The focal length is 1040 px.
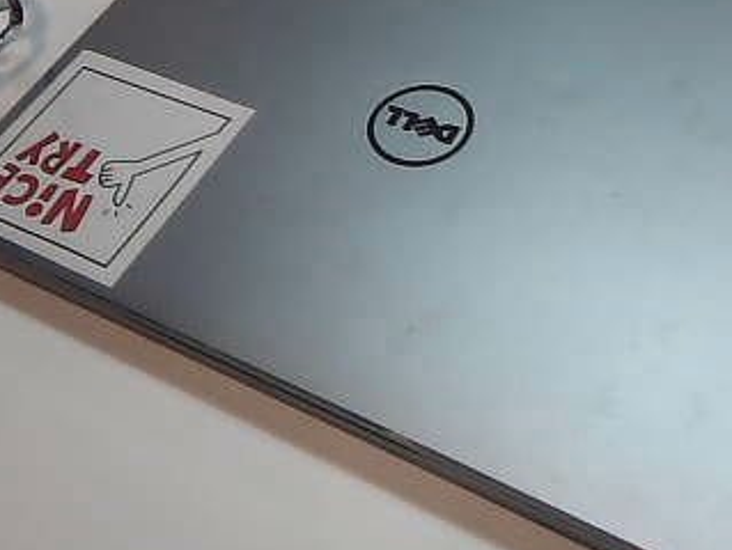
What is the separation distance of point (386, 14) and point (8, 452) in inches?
8.70

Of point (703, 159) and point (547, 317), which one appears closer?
point (547, 317)

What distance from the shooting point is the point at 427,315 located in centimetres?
34.2

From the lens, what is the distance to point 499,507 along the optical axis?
322mm

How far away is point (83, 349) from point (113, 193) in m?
0.060

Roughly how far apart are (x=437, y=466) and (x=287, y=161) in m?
0.133

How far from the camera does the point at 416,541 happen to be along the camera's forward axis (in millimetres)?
320

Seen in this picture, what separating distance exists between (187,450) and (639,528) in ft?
0.488

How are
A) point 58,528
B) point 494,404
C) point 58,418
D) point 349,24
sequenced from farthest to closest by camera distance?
point 349,24 > point 58,418 > point 58,528 > point 494,404

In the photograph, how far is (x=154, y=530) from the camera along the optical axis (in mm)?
338

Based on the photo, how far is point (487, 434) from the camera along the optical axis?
1.036 feet

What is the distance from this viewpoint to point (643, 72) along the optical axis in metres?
0.384

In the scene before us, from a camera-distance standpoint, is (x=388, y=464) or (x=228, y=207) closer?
(x=388, y=464)

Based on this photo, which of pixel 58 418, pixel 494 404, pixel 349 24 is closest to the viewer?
pixel 494 404

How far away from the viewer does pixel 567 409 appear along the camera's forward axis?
0.315m

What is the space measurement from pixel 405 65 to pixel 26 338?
17.6 centimetres

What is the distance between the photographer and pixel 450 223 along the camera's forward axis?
361mm

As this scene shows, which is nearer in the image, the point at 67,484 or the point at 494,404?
the point at 494,404

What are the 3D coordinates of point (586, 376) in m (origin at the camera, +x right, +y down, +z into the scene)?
(0.068, 0.031, 0.320)

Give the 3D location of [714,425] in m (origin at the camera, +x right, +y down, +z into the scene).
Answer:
(0.102, 0.044, 0.305)

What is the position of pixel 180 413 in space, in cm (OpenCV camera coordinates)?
(-6.3, 4.7, 36.1)

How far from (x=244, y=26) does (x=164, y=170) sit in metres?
0.080

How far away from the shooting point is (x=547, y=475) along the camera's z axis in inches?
12.02
